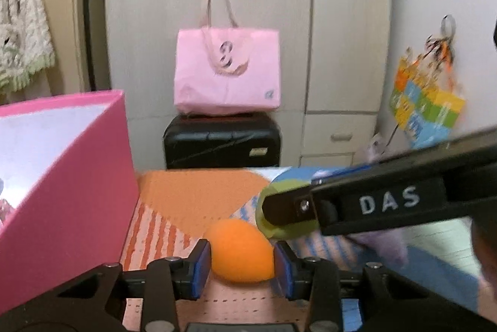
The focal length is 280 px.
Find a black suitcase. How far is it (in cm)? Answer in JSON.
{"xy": [221, 144], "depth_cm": 80.1}
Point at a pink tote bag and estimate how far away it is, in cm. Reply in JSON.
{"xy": [227, 72], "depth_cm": 79.5}
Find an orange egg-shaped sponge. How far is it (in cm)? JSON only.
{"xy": [241, 256], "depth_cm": 16.0}
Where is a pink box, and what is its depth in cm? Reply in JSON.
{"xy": [67, 212], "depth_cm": 12.4}
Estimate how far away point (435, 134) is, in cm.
65.7
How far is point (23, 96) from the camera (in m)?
0.80
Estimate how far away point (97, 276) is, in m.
0.08
